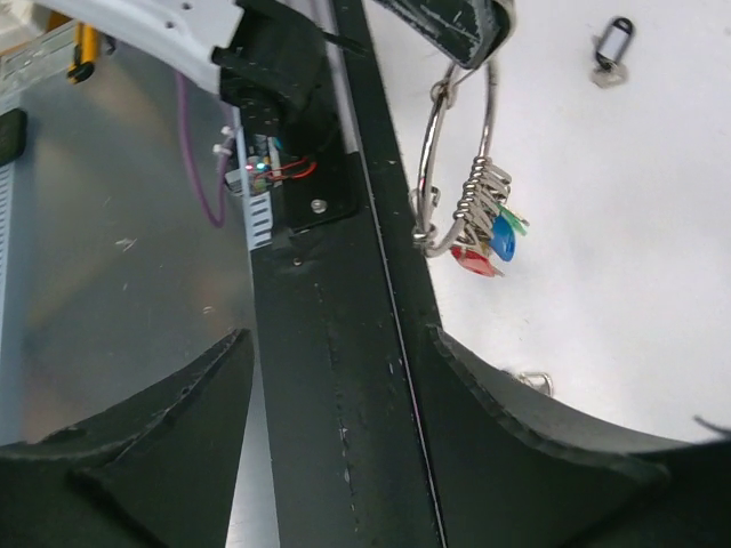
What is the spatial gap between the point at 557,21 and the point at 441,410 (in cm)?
44.4

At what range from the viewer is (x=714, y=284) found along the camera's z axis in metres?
0.354

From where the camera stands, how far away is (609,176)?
0.396 metres

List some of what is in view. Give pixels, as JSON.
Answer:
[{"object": "ring", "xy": [434, 137]}]

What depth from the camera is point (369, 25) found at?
1.679 feet

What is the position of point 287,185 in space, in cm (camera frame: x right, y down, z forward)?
(-7.7, -8.6, 47.9)

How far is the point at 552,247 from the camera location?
0.393 metres

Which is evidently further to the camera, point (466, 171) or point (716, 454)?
point (466, 171)

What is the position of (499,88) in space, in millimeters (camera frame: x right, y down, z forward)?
(119, -165, 446)

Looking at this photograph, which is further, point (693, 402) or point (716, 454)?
point (693, 402)

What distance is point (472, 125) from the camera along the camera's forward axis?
44.4 cm

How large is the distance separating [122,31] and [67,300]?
31.8cm

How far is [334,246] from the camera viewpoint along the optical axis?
0.451 meters

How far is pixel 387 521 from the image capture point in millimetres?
371

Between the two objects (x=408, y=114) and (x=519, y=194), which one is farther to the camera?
(x=408, y=114)

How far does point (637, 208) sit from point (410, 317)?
0.631 ft

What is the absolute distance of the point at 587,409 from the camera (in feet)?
1.162

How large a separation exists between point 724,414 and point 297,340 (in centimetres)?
31.4
